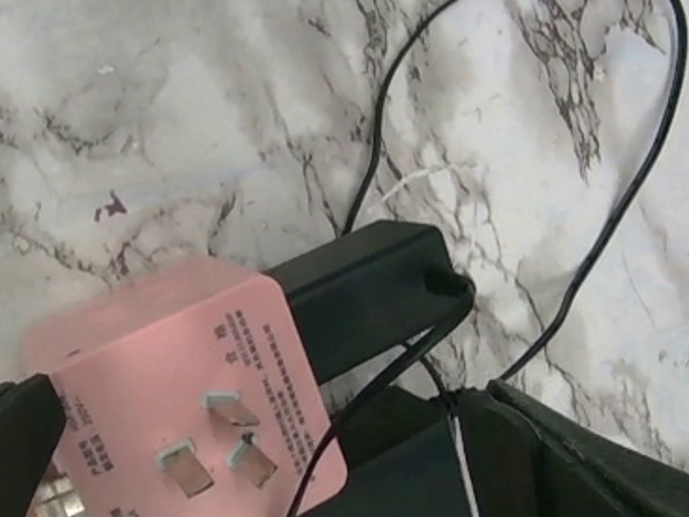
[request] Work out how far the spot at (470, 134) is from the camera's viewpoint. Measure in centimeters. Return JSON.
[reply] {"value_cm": 25.8}
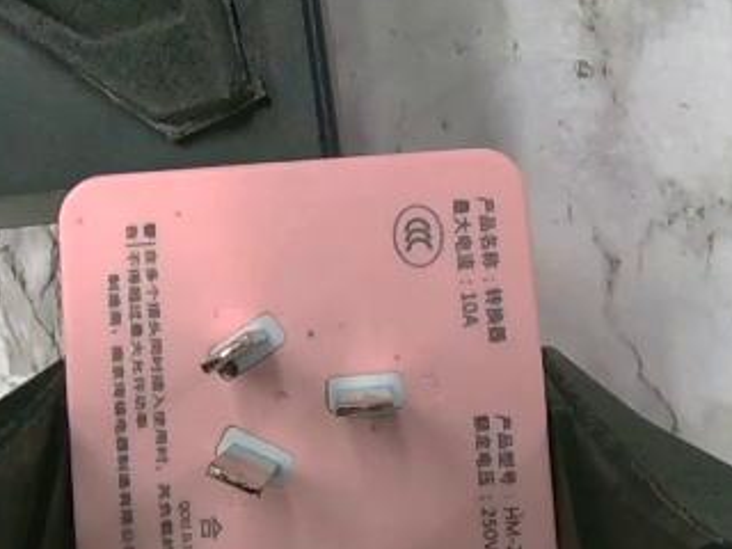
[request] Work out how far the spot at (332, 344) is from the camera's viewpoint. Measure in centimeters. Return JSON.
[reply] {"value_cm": 11.2}
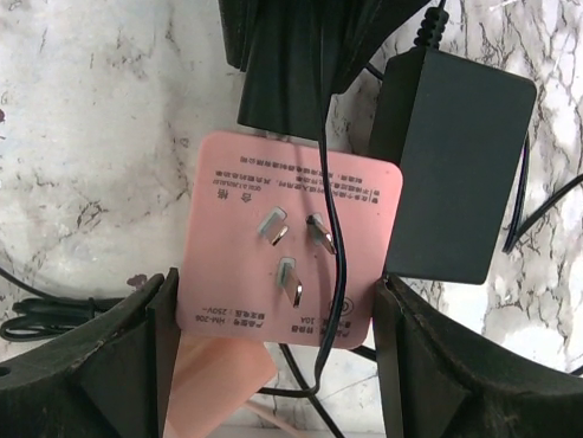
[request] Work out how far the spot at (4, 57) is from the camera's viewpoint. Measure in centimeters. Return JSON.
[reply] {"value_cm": 16.5}
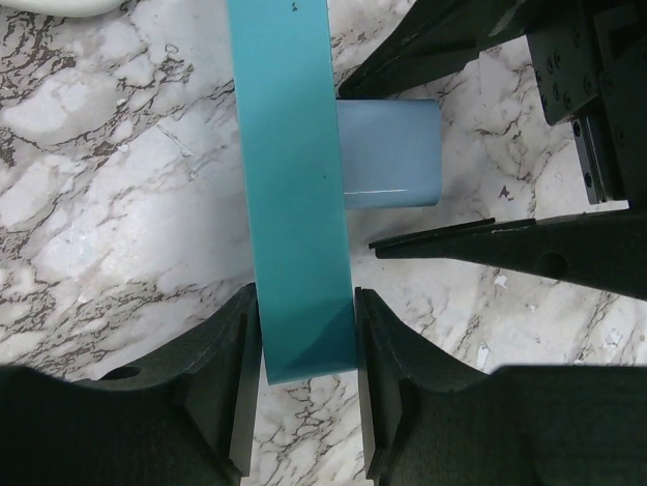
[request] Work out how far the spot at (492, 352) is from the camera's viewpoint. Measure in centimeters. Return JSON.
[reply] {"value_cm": 21.6}
